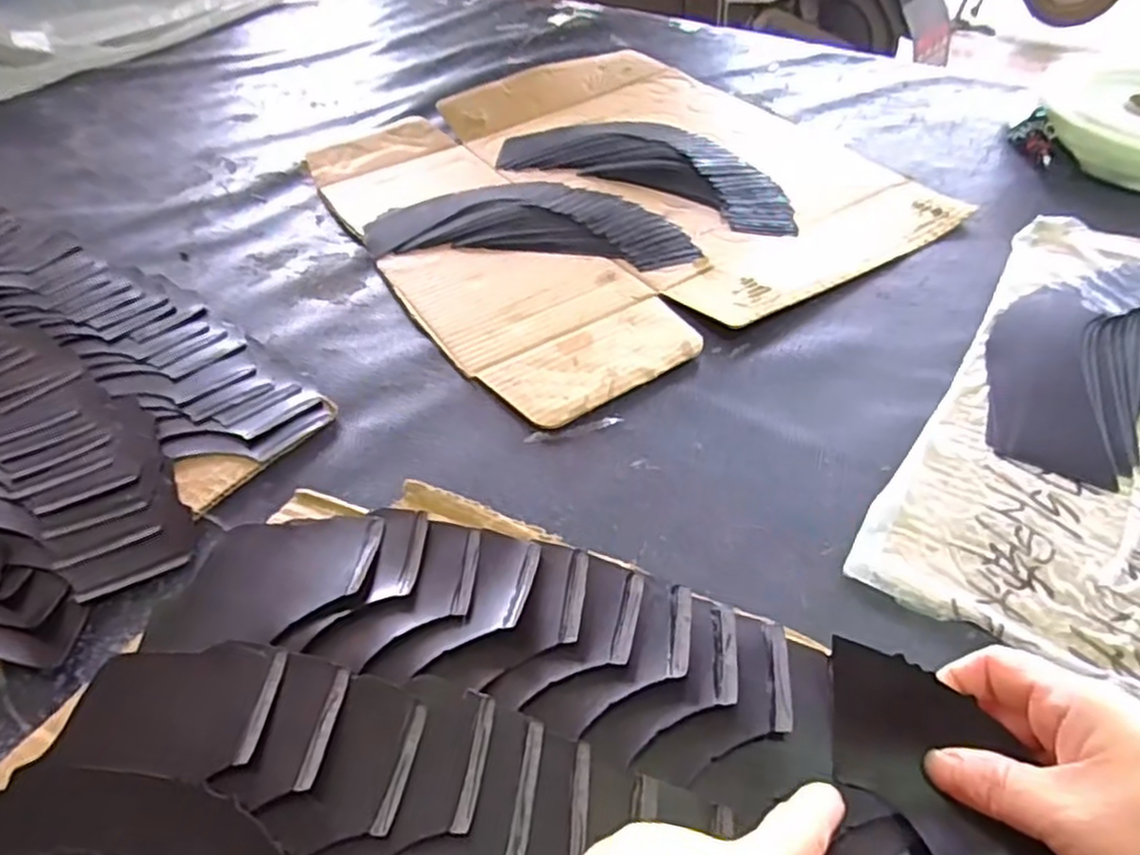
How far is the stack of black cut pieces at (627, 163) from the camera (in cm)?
64.0
